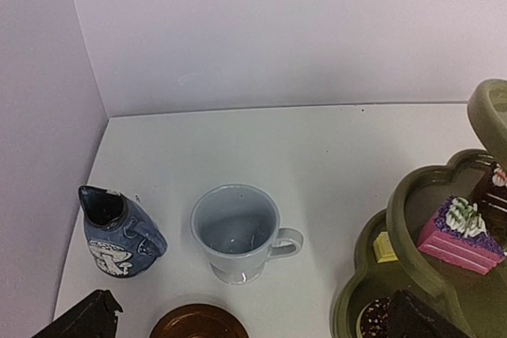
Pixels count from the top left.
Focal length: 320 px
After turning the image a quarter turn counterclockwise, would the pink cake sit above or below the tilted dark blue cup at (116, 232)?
above
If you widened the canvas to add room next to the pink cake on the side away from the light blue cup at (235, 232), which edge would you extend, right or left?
right
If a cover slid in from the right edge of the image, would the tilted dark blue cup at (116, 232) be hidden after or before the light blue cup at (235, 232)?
after
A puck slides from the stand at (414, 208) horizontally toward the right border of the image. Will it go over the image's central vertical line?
no
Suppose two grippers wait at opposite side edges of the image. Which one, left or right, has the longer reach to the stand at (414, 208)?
left
